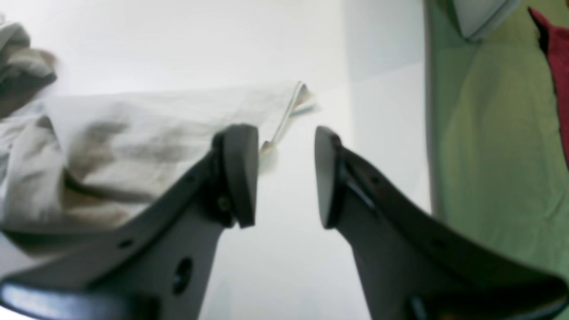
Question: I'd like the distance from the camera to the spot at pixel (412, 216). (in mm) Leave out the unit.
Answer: 62

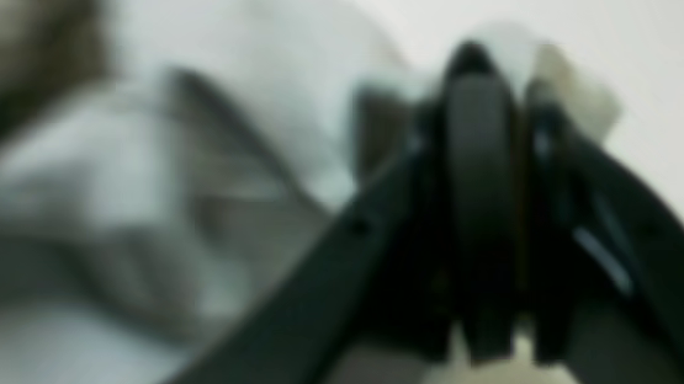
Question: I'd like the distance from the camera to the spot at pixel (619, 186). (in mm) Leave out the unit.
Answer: 85

